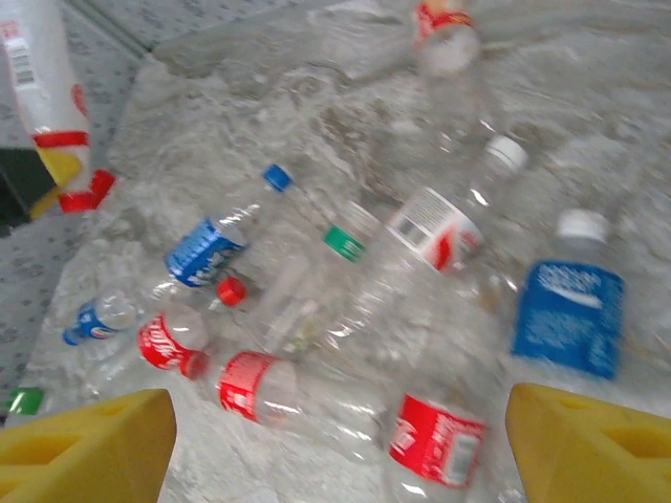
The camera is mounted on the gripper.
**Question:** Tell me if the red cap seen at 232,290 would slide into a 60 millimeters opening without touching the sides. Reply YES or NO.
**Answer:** YES

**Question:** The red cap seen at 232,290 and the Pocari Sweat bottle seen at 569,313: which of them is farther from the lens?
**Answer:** That's the red cap.

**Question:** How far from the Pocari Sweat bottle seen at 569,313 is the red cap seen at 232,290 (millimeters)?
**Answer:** About 317 millimeters apart.

